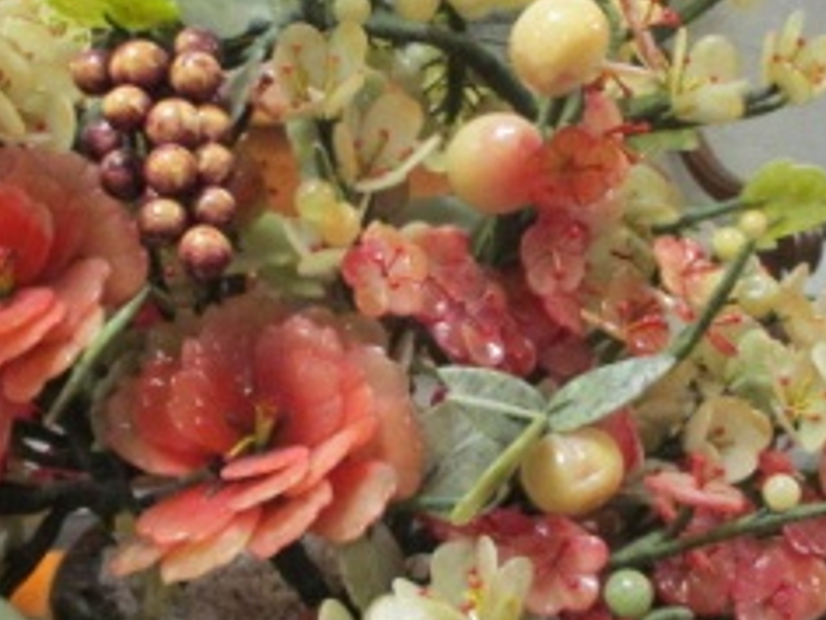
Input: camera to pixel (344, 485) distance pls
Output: 120.9 centimetres
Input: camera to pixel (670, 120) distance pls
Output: 129.4 centimetres
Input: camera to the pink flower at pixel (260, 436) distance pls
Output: 122.9 centimetres
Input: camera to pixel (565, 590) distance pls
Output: 123.3 centimetres
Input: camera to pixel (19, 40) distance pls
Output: 122.8 centimetres
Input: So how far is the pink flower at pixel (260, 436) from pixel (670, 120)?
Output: 29.3 centimetres
